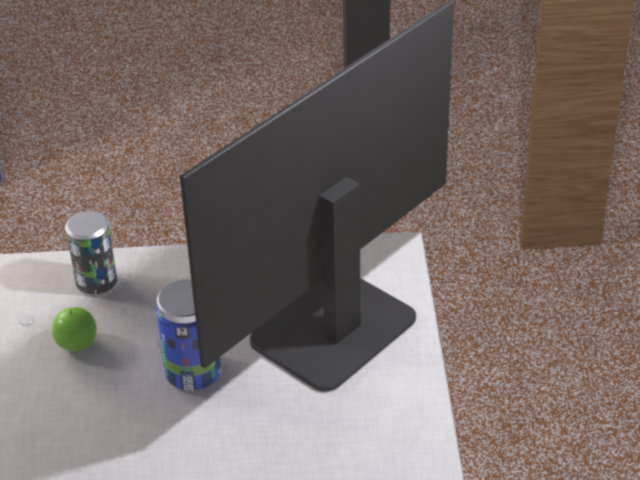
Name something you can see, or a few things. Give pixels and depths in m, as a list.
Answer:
- jar [182,339]: 1.972 m
- monitor [320,210]: 1.951 m

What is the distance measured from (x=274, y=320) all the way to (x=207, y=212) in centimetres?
41.7

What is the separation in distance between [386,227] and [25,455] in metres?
0.619

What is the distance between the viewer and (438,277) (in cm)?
335.8

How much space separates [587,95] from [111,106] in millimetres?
1417

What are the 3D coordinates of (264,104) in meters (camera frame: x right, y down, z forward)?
(-0.154, -0.376, 3.921)

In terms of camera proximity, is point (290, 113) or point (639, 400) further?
point (639, 400)

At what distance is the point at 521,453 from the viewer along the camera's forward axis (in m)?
2.936

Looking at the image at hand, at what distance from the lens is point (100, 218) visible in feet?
7.080

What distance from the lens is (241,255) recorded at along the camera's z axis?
1856 millimetres

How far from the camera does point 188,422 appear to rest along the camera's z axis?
1999 mm

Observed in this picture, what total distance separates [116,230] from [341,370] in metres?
1.575

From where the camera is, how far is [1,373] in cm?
208.1

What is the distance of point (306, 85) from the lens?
398.7 centimetres

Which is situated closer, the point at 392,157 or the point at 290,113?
the point at 290,113

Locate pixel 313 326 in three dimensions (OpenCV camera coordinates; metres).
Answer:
(-0.010, 0.130, 2.127)

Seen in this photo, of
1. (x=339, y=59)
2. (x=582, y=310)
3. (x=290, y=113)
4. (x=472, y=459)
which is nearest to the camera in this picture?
(x=290, y=113)

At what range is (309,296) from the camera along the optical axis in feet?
7.146
